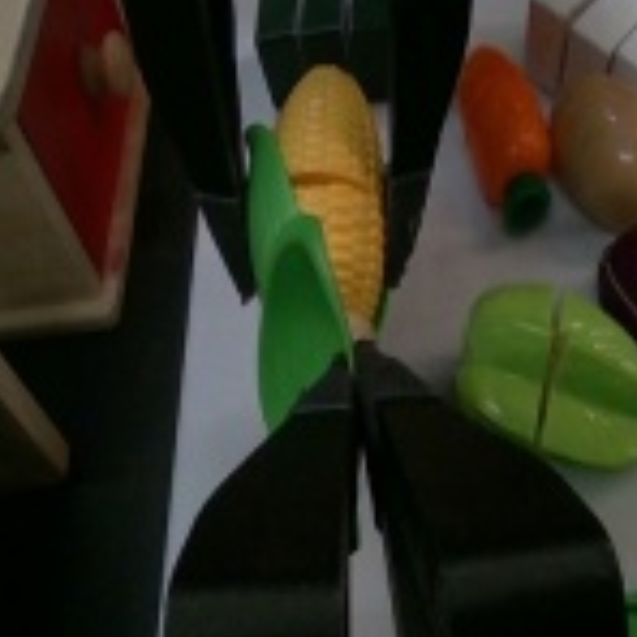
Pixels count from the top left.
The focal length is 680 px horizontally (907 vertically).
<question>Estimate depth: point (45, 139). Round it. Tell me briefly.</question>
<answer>Roughly 26 cm.</answer>
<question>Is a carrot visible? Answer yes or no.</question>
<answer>Yes</answer>
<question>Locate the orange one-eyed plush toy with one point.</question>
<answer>This photo doesn't show any orange one-eyed plush toy.</answer>
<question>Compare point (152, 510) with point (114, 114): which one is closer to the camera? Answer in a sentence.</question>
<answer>I'd say point (152, 510).</answer>
